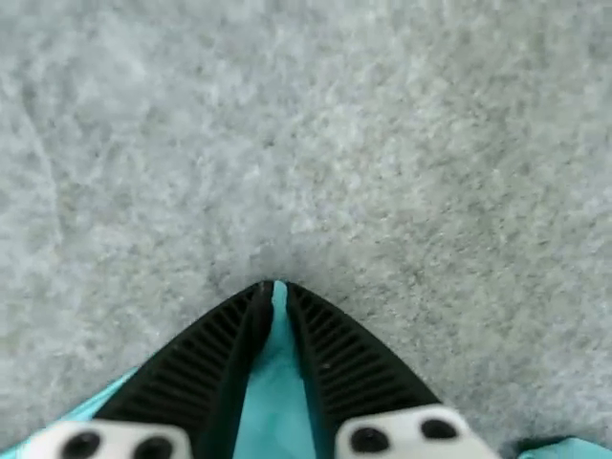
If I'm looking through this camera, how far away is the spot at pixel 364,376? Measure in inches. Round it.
About 4 in from the camera.
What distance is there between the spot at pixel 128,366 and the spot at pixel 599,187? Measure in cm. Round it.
roughly 15 cm
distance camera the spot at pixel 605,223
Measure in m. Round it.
0.13 m, roughly.
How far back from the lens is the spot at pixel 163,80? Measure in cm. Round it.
10 cm, roughly.
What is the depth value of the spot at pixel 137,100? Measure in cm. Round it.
It's about 10 cm away.
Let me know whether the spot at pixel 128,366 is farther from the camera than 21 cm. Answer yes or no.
no
